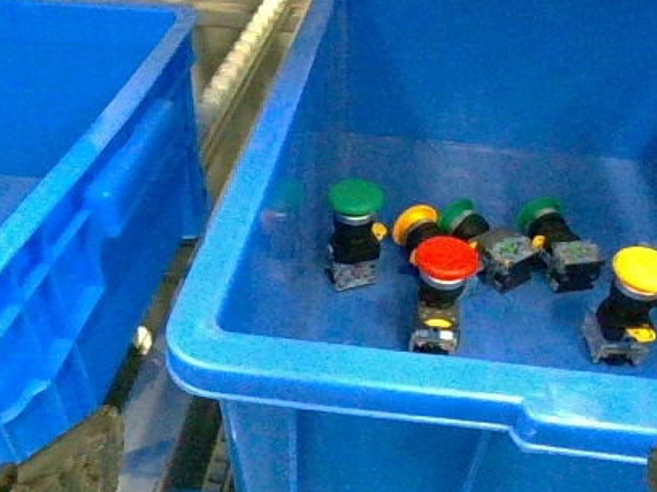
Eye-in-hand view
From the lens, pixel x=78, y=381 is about 0.33 m away.
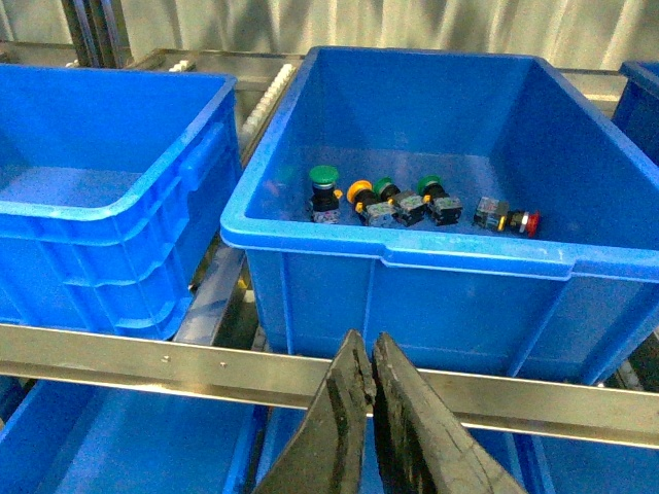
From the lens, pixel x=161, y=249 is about 0.39 m away.
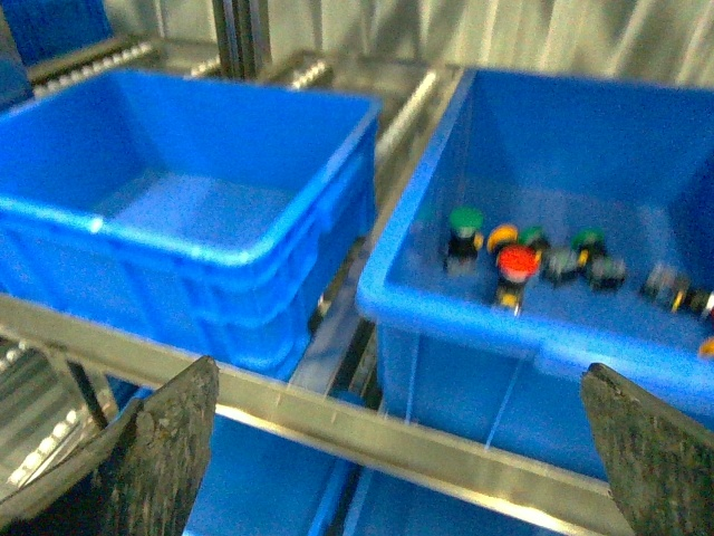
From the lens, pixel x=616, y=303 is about 0.49 m away.
